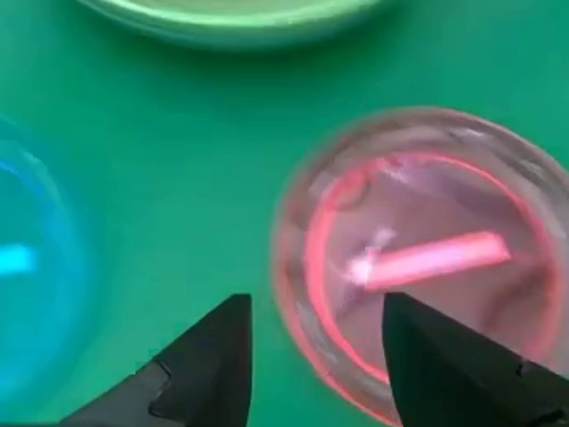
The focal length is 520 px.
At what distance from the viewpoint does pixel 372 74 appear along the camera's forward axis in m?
0.286

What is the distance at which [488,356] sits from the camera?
7.5 centimetres

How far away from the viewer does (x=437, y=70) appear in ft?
0.952

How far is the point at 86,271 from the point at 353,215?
129 millimetres

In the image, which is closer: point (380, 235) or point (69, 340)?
point (69, 340)

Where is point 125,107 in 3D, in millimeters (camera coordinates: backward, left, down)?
(-266, 83, -55)

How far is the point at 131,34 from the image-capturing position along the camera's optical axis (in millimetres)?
282

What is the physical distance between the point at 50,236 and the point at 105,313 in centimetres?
4.6

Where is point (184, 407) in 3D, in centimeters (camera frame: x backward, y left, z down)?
(-5.9, 1.2, 2.3)

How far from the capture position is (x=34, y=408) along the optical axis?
211mm

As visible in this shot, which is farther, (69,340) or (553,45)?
(553,45)

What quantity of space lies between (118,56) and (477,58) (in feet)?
0.649

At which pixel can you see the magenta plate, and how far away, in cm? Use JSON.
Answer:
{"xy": [445, 260], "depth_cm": 25.1}

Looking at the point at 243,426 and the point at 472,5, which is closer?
the point at 243,426

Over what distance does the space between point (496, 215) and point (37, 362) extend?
0.743 feet

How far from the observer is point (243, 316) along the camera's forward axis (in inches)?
3.66

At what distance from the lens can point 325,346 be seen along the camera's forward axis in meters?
0.232

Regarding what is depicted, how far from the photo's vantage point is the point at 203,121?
268 millimetres
